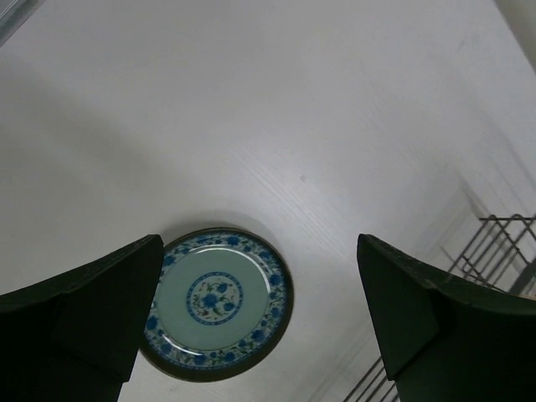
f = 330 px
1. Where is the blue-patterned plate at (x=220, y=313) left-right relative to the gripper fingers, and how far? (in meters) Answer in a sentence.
With respect to the gripper tips, the lateral displacement of the blue-patterned plate at (x=220, y=313) is 0.04 meters left.
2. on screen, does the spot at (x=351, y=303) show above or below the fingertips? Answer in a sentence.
The spot at (x=351, y=303) appears below the fingertips in the shot.
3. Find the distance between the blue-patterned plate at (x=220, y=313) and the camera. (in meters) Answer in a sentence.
The blue-patterned plate at (x=220, y=313) appears at a camera distance of 0.31 meters.
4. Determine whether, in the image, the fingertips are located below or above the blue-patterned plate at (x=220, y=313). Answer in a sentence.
The fingertips appear above the blue-patterned plate at (x=220, y=313) in the image.
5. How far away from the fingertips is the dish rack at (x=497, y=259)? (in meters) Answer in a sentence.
The distance from the fingertips to the dish rack at (x=497, y=259) is 0.42 meters.
